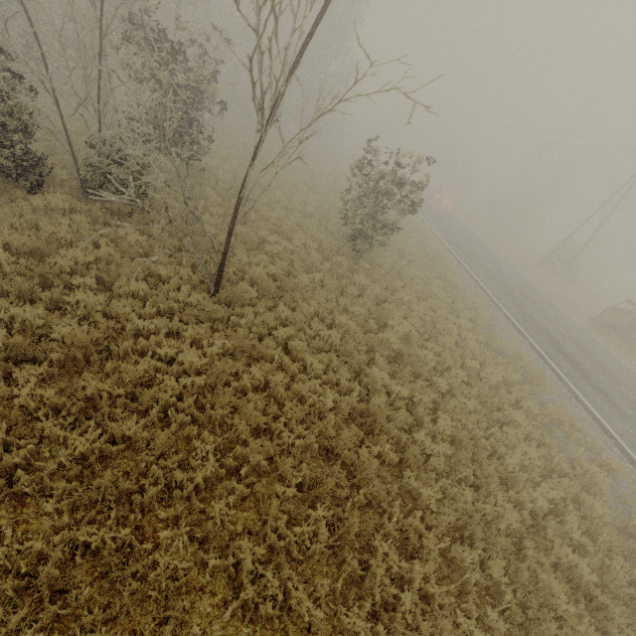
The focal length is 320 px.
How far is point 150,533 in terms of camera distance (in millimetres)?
4410

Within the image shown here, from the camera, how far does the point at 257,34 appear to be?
572cm

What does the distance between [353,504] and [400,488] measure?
1.21m

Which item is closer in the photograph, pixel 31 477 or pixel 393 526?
pixel 31 477

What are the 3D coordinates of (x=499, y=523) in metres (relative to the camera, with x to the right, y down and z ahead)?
(3.59, 4.06, 6.29)

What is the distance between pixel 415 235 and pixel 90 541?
2131 cm

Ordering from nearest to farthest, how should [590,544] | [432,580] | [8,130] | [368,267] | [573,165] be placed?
1. [432,580]
2. [590,544]
3. [8,130]
4. [368,267]
5. [573,165]

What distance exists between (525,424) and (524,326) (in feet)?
28.1

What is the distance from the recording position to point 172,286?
8.23 metres

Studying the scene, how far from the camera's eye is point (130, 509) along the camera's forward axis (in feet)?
14.9

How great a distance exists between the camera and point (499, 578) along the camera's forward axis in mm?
5445

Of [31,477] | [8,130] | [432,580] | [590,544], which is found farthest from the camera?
[8,130]

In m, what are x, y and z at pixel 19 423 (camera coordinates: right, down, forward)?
(-4.46, 1.58, 4.75)

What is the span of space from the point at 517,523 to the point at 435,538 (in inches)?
87.9

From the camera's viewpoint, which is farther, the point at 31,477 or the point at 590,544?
the point at 590,544

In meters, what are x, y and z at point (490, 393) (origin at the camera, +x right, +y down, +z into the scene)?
(5.05, 2.20, 9.32)

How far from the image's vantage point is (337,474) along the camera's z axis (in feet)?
19.7

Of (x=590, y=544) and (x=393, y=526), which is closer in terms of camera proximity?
(x=393, y=526)

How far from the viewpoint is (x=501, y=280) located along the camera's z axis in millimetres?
20578

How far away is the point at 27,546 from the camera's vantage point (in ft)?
12.1

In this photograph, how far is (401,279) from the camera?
14680mm

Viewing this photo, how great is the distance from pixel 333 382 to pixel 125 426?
4.47m
